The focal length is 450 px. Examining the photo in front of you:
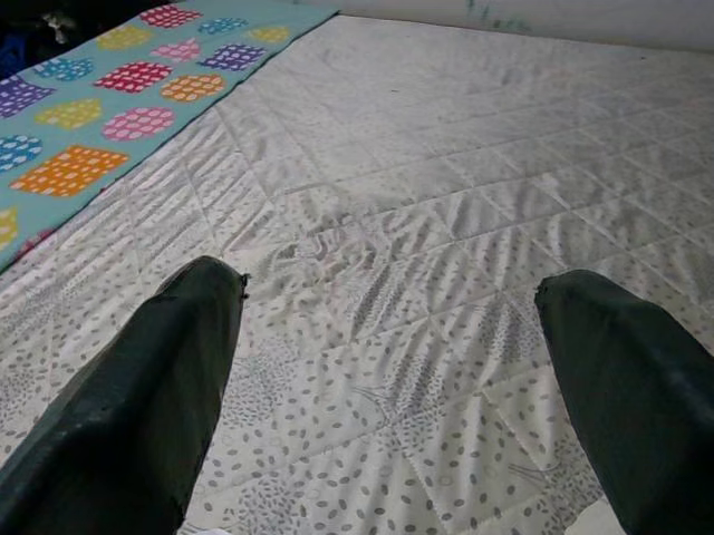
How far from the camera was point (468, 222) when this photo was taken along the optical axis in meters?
0.606

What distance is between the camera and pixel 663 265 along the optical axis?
54.7 cm

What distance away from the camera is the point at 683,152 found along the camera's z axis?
28.62 inches

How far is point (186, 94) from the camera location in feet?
2.983

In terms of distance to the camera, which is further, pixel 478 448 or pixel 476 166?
pixel 476 166

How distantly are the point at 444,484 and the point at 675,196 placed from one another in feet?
1.792

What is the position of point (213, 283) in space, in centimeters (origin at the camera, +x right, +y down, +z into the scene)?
(-2.6, 0.3, 8.5)

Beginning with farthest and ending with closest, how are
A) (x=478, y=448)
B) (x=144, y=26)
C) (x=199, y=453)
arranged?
(x=144, y=26) > (x=478, y=448) > (x=199, y=453)

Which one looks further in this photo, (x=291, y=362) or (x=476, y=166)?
(x=476, y=166)

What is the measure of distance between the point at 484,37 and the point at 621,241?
2.416 ft

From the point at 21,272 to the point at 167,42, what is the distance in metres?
0.756

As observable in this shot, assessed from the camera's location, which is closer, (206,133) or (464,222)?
(464,222)

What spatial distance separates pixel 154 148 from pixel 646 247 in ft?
2.456

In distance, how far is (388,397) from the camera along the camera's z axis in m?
0.427

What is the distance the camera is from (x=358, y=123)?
80.8 centimetres

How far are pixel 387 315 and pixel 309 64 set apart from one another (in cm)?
72.2

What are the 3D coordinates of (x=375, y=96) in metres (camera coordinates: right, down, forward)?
(0.040, -0.331, 0.882)

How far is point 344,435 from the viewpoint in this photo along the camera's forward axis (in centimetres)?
40.2

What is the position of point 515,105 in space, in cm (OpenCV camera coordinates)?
(30.1, -30.2, 84.7)

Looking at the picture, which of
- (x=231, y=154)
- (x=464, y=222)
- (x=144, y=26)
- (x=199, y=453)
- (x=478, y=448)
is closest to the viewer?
(x=199, y=453)

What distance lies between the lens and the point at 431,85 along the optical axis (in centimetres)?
91.3

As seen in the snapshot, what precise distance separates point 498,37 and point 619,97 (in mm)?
365

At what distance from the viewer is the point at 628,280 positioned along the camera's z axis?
0.531m
